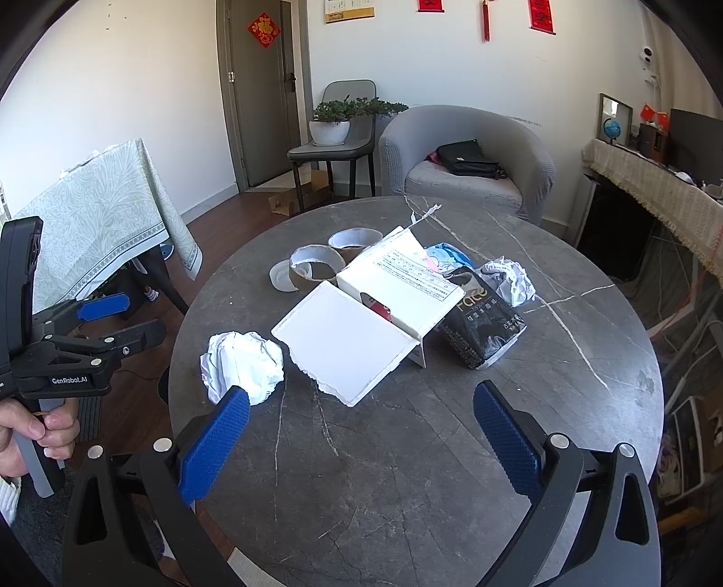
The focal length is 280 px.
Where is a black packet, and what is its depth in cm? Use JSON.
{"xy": [484, 325], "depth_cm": 17.6}
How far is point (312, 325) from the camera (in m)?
0.164
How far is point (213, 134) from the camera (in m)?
1.726
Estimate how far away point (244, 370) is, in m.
0.144
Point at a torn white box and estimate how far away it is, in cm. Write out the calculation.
Pixel: (357, 339)
Opposite edges: (307, 374), (371, 310)
Size in pixels = √((371 - 307)² + (374 - 310)²) = 91 px
Real size ≈ 5.2 cm
Distance from the camera = focal length · real size / size in pixels = 280 · 5.2 / 91 = 16.0 cm
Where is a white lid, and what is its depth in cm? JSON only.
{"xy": [278, 276], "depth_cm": 26.1}
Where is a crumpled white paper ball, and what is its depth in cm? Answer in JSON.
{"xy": [242, 364], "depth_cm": 14.5}
